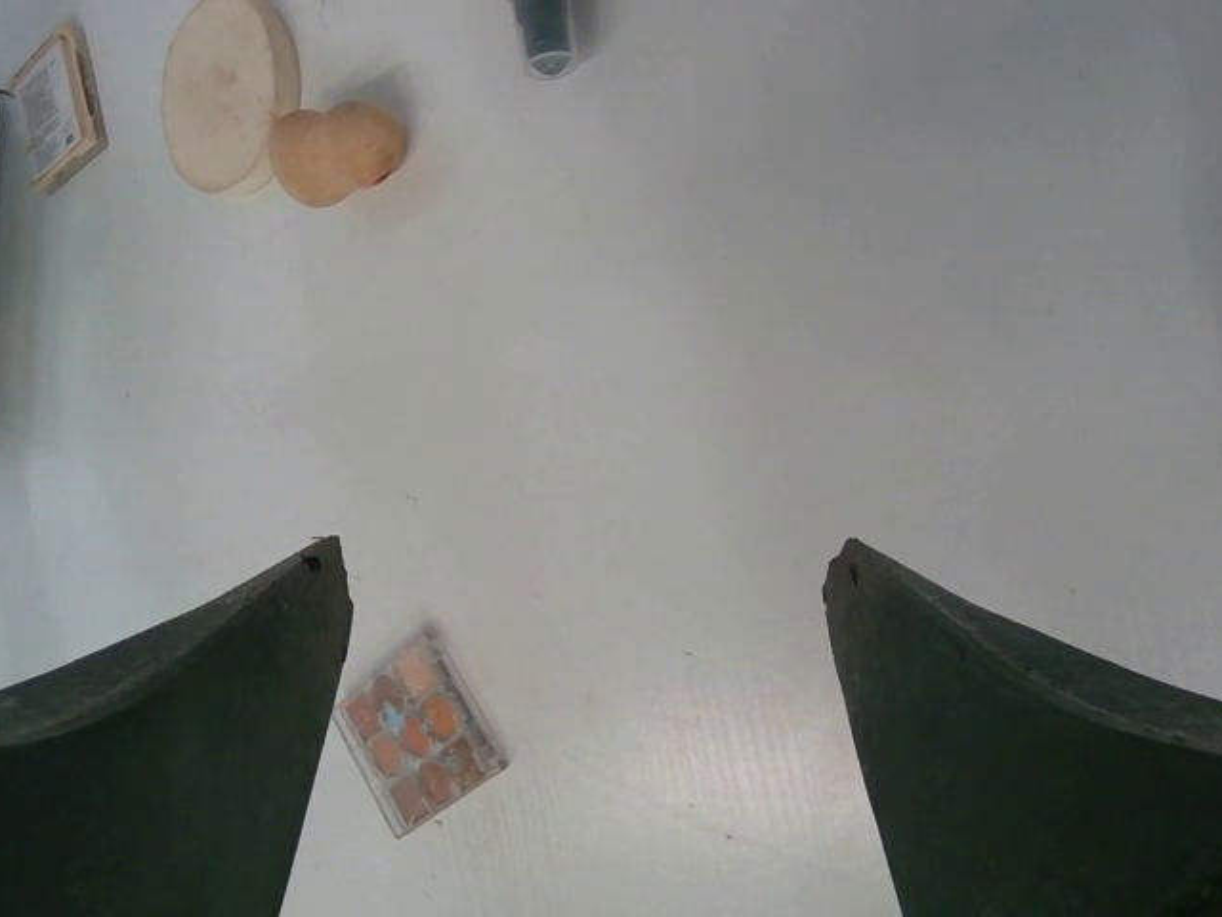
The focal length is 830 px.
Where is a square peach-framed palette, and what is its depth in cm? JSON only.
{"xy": [424, 746], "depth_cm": 35.1}
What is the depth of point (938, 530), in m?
0.24
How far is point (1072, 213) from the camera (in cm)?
21.6
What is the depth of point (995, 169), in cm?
22.4
